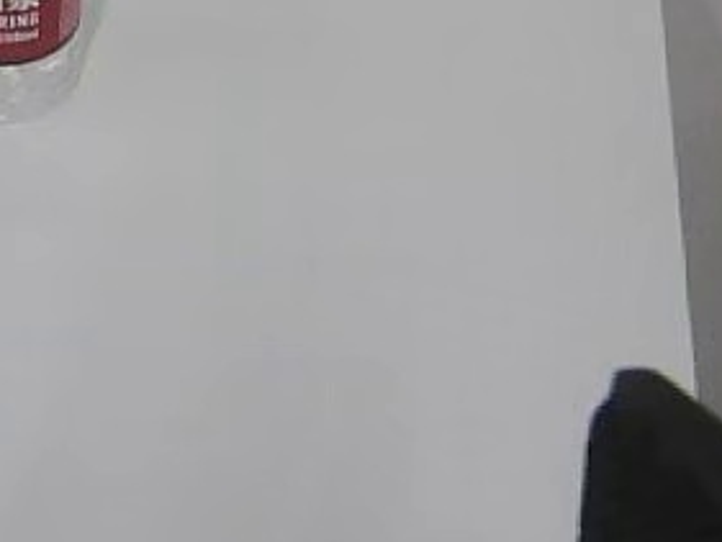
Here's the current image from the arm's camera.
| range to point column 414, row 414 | 44.7 cm. |
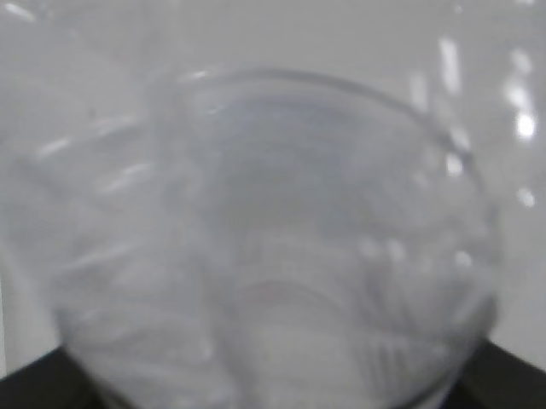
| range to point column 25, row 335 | 41.5 cm. |
